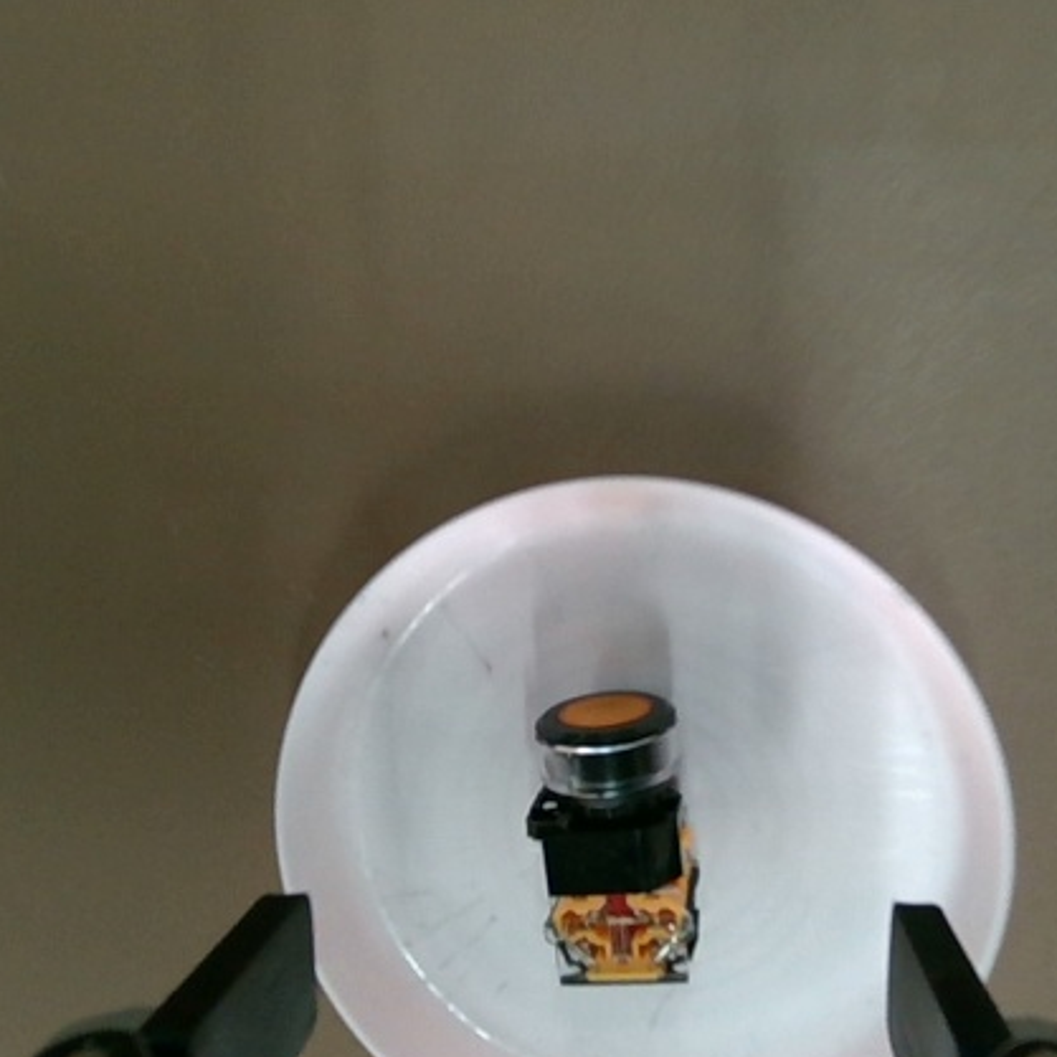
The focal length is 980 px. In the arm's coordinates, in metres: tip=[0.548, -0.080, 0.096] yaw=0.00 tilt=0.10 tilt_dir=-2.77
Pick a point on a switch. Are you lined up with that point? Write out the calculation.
Switch: at (612, 835)
Going straight down, the gripper lands at: (654, 779)
Gap right in the picture: about -0.010 m
Gap up in the picture: about -0.013 m
Picture right, in the arm's axes = (cos(yaw), sin(yaw)) = (cos(0.00), sin(0.00)) = (1.000, 0.000)
Picture up, in the arm's axes = (-sin(yaw), cos(yaw)) = (0.000, 1.000)
Move = gap right * picture right + gap up * picture up = -0.010 * (1.000, 0.000) + (-0.013) * (0.000, 1.000) = (-0.010, -0.013) m
New position = tip + move = (0.548, -0.080) + (-0.010, -0.013) = (0.538, -0.093) m
Length of the move = sqrt((-0.010)^2 + (-0.013)^2) = 0.016 m
Lined up (within 0.02 m)? 0.016 < 0.02, so yes
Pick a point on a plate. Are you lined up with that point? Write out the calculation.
Plate: at (875, 690)
Going straight down, the gripper lands at: (654, 779)
Gap right in the picture: about 0.053 m
Gap up in the picture: about 0.016 m
Picture right, in the arm's axes = (cos(yaw), sin(yaw)) = (cos(0.00), sin(0.00)) = (1.000, 0.000)
Picture up, in the arm's axes = (-sin(yaw), cos(yaw)) = (0.000, 1.000)
Move = gap right * picture right + gap up * picture up = 0.053 * (1.000, 0.000) + 0.016 * (0.000, 1.000) = (0.053, 0.016) m
New position = tip + move = (0.548, -0.080) + (0.053, 0.016) = (0.601, -0.064) m
Length of the move = sqrt(0.053^2 + 0.016^2) = 0.055 m
Lined up (within 0.02 m)? 0.055 >= 0.02, so no
